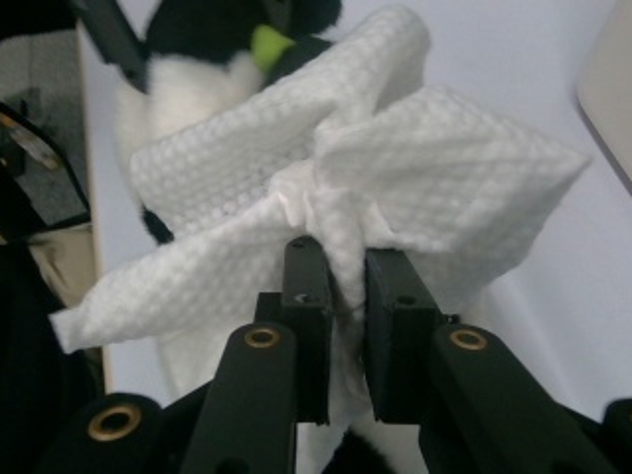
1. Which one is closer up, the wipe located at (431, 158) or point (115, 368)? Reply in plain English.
the wipe located at (431, 158)
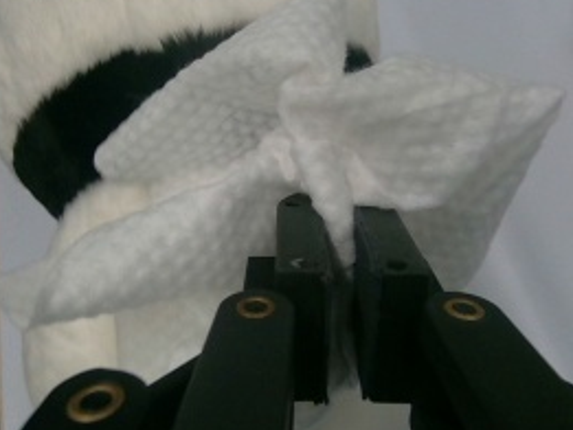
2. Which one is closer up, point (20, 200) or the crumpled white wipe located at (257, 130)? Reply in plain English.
the crumpled white wipe located at (257, 130)
